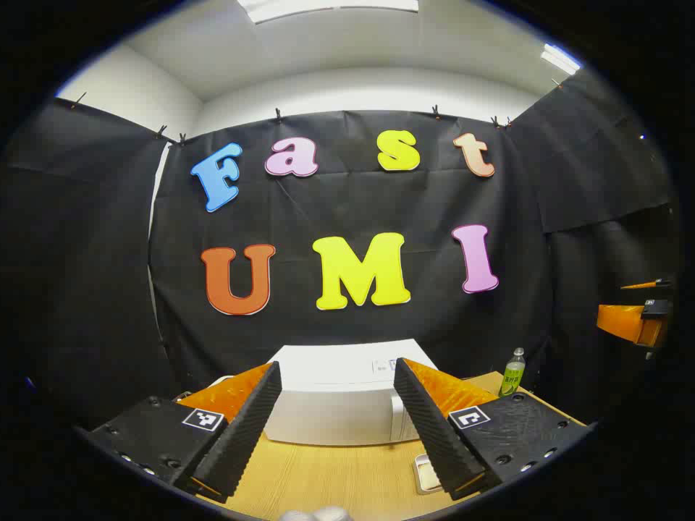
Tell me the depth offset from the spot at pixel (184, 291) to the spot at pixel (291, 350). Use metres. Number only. -0.155
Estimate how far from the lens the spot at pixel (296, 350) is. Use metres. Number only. 0.624
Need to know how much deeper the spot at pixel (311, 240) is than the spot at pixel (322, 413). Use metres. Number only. 0.493
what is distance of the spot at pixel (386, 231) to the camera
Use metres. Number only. 0.884
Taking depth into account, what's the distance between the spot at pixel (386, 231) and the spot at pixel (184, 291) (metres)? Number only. 0.877
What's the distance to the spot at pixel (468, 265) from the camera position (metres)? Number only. 0.847
